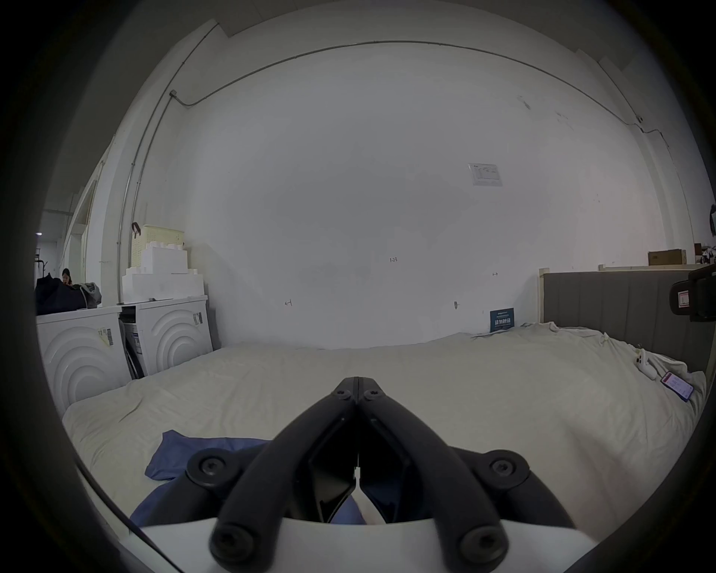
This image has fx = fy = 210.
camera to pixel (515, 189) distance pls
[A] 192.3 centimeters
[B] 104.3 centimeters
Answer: [B]
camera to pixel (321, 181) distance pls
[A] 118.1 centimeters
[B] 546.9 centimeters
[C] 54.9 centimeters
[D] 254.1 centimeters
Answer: [A]
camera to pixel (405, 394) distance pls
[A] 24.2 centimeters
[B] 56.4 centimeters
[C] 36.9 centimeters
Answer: [B]
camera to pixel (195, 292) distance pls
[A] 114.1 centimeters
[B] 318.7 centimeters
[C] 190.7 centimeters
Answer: [A]
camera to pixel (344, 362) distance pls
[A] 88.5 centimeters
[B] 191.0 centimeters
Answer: [A]
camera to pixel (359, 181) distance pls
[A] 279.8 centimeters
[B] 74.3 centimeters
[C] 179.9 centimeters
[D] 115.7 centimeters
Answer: [D]
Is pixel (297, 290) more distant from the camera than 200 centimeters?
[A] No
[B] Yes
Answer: [A]
